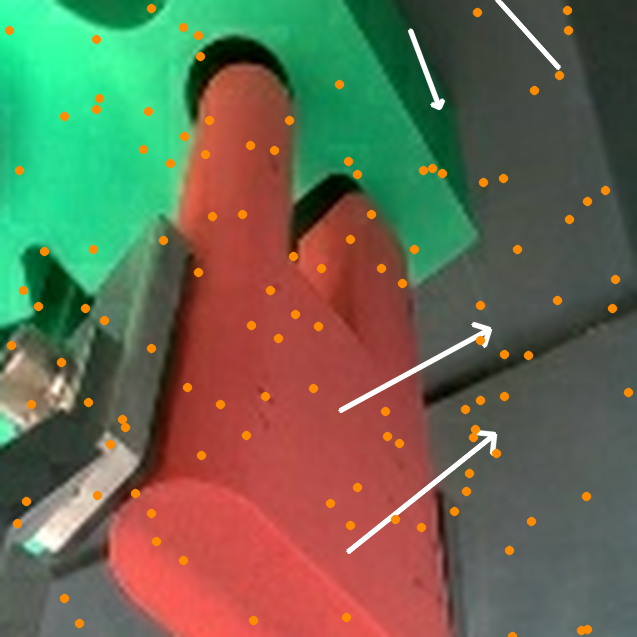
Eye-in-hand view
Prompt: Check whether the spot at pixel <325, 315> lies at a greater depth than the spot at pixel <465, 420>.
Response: No.

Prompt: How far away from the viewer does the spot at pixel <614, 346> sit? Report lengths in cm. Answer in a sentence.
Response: The depth is 28.5 cm.

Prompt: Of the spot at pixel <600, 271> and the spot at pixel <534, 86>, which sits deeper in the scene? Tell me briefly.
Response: the spot at pixel <600, 271>

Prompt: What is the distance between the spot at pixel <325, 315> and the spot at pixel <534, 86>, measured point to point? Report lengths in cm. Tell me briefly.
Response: Estimated: 12.6 cm.

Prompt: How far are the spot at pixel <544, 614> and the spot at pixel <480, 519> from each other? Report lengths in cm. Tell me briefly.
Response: 3.4 cm or so.

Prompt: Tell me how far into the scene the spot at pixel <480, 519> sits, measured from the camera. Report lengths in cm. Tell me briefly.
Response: Roughly 29.8 cm from the viewpoint.

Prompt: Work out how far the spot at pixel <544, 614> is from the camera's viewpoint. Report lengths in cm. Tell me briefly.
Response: 28.6 cm, roughly.

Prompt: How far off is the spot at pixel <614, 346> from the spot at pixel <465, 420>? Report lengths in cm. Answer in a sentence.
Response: That's roughly 6.0 cm.

